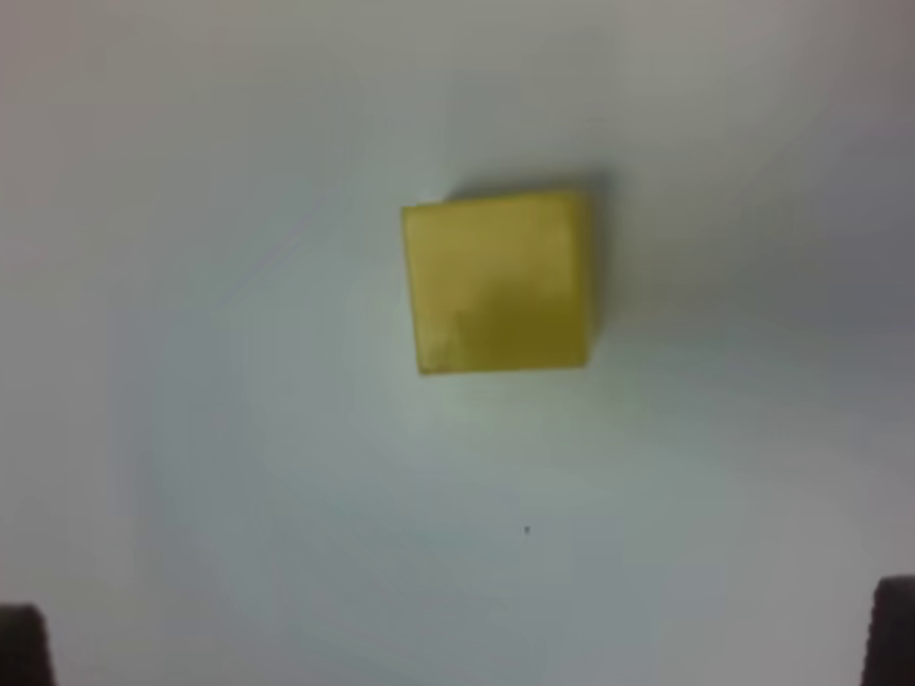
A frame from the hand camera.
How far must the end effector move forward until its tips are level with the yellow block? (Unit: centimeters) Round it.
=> 13
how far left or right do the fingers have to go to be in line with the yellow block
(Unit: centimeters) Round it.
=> right: 2
